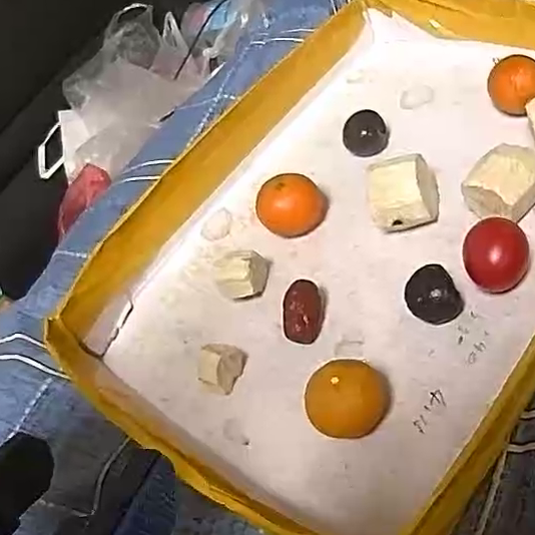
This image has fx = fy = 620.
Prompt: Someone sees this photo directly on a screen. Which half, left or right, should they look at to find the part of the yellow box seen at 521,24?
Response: Right.

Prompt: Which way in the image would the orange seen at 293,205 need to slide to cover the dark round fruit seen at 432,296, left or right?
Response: Right.

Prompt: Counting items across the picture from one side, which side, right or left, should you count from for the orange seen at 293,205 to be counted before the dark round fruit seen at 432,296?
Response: Left.

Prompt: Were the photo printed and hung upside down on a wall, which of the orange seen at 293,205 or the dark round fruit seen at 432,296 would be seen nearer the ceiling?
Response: The dark round fruit.

